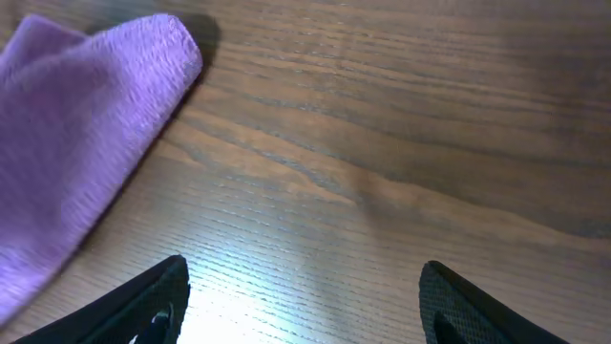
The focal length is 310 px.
Image up/down needed from the gripper axis for the purple cloth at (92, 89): up
camera depth of the purple cloth: 0.21 m
lateral correction for the purple cloth: left
